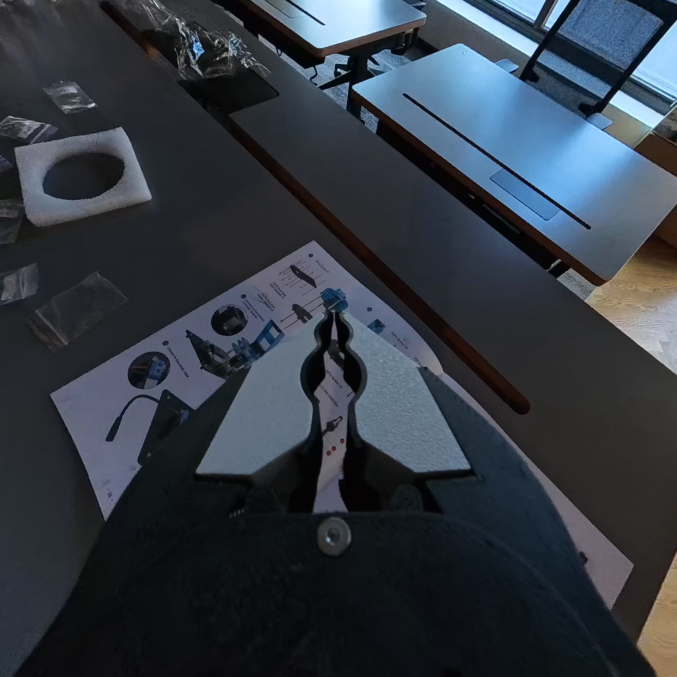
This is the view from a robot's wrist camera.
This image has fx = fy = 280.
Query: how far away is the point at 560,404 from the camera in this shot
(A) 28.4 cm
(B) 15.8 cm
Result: A
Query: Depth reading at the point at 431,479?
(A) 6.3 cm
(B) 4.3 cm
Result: A
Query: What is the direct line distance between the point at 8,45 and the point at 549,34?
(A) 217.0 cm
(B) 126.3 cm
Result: A
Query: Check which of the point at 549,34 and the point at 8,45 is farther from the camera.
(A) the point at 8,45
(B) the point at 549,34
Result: B
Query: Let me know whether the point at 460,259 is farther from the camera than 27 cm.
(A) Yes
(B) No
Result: A
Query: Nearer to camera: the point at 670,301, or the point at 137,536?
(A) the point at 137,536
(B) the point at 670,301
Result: A
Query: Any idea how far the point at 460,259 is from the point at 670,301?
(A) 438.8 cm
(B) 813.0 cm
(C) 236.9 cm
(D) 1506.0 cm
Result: C
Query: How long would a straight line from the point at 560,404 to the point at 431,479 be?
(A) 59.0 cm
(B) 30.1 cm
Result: B
